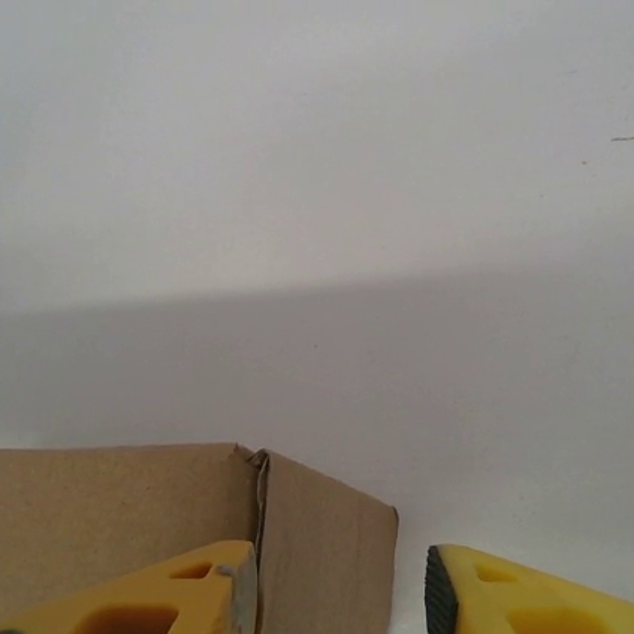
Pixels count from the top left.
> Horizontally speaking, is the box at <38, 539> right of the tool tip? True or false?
False
